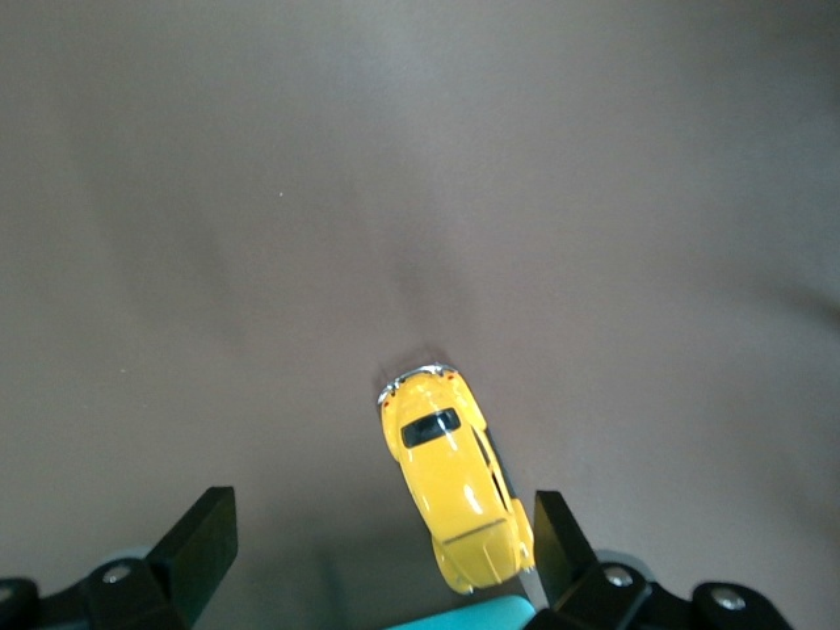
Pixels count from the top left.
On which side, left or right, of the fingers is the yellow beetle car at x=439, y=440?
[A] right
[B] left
[A]

